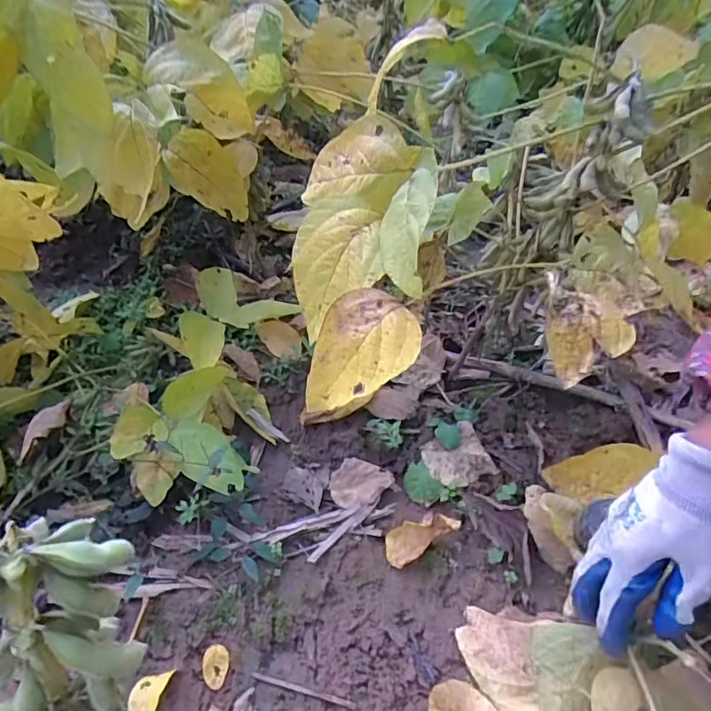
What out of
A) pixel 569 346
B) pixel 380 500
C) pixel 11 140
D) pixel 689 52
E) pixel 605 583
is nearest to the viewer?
pixel 605 583

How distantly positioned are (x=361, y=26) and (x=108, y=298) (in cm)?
80.1

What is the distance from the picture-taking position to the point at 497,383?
0.79 metres

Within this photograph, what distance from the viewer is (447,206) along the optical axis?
0.55 metres

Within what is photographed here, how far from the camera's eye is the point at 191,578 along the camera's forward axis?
57.3 centimetres

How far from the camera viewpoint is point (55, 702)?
227 millimetres

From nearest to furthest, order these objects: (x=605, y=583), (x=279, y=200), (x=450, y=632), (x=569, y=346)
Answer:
(x=605, y=583) → (x=569, y=346) → (x=450, y=632) → (x=279, y=200)

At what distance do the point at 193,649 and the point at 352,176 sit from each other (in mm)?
467

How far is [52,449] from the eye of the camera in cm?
63.7

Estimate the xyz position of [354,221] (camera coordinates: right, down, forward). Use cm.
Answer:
(-0.1, -11.6, 46.6)

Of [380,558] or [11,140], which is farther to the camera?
[11,140]

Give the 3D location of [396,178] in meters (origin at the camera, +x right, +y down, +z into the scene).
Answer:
(0.036, -0.155, 0.470)

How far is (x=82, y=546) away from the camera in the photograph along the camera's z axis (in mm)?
206

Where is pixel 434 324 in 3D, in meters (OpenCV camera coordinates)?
(0.132, -0.051, 0.895)

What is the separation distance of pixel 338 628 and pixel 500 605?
0.550 ft

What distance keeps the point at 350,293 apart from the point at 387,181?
0.11 meters

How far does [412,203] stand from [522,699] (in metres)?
0.42

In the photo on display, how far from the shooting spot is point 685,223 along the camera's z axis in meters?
0.71

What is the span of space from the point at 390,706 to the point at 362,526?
18.5 centimetres

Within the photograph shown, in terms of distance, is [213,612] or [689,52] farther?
[689,52]

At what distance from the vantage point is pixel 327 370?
44.7 centimetres

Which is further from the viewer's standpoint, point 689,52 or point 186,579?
point 689,52

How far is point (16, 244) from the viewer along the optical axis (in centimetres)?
52.2
